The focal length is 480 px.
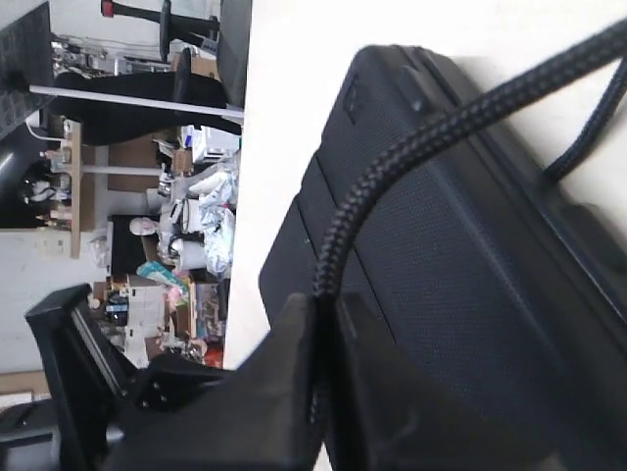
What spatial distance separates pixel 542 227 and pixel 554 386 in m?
0.057

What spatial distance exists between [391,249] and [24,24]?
1567 millimetres

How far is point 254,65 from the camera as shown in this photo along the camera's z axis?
59.7cm

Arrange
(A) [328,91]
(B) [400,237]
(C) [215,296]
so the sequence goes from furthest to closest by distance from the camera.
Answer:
(C) [215,296]
(A) [328,91]
(B) [400,237]

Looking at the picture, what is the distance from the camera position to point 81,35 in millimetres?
3661

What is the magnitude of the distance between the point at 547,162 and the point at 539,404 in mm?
105

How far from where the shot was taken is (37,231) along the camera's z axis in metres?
3.734

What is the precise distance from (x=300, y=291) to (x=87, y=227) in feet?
13.091

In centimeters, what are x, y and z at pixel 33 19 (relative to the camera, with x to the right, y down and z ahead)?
(-82.8, -58.4, 144.7)

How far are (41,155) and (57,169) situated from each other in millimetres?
254

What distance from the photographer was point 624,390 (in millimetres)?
140

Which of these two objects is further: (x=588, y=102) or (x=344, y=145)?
(x=344, y=145)

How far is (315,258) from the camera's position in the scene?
0.278 metres

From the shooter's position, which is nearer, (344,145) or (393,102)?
(393,102)

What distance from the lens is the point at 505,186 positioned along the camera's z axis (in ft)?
0.613

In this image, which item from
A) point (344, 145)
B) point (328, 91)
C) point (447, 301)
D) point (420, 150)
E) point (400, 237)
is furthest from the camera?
point (328, 91)

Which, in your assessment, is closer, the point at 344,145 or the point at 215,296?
the point at 344,145

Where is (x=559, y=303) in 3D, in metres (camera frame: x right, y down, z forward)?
(0.079, 0.028, 0.155)

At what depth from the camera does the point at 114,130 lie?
1.706 meters

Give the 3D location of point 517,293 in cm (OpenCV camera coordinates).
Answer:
(6.7, 2.6, 15.9)

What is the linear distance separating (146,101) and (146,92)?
13.2cm

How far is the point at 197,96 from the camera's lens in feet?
5.965

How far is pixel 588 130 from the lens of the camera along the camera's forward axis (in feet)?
0.622
